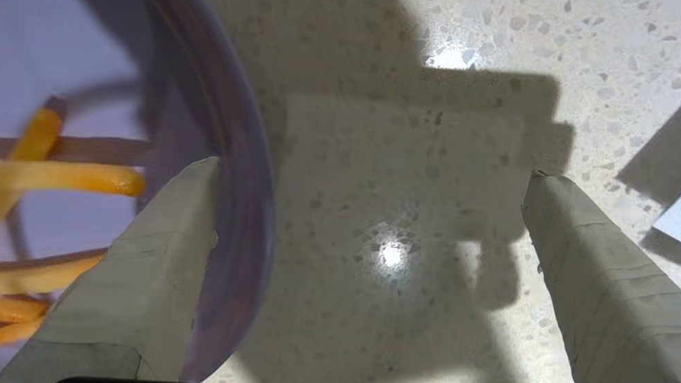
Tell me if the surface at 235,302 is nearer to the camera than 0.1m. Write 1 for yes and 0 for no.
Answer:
0
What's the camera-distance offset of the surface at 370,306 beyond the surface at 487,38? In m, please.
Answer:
0.039m.
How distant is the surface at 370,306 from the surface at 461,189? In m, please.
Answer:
0.057m.
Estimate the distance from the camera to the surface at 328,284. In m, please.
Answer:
0.167m.
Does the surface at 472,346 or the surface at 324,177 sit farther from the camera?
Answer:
The surface at 472,346.
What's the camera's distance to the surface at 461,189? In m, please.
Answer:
0.150m.
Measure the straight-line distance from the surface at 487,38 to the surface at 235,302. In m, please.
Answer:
0.122m.
